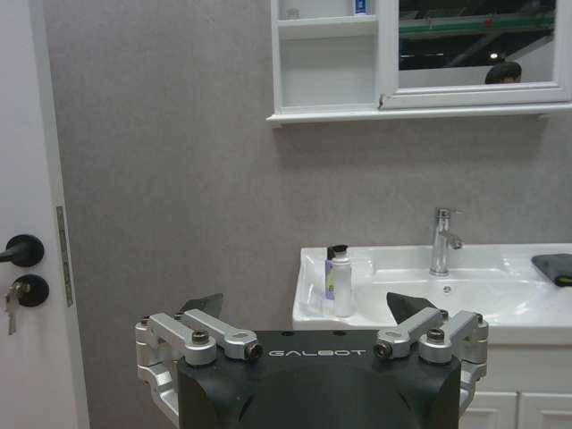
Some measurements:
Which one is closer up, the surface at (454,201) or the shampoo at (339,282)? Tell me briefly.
The shampoo at (339,282) sits closer.

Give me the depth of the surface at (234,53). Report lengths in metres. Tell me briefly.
I'd say 1.033 m.

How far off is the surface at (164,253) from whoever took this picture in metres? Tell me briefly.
1.147 m, roughly.

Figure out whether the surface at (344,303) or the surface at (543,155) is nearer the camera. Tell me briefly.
Looks like the surface at (344,303).

